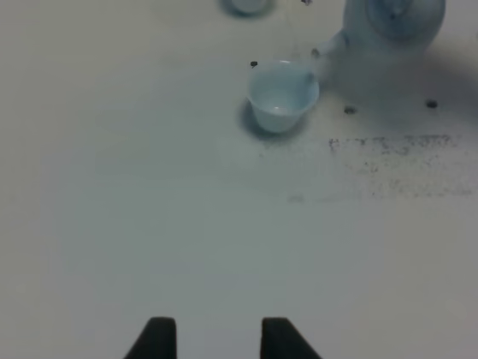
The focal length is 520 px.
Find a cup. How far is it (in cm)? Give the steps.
Position in the image: (283, 87)
Opposite edges: (283, 61), (283, 132)
Size in pixels = 132 − 61 = 71 px
True size ≈ 5.7 cm
Depth = focal length × true size ÷ size in pixels = 520 × 5.7 ÷ 71 = 41.7 cm
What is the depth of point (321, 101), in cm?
44.8
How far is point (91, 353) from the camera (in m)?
0.332
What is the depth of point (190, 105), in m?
0.443
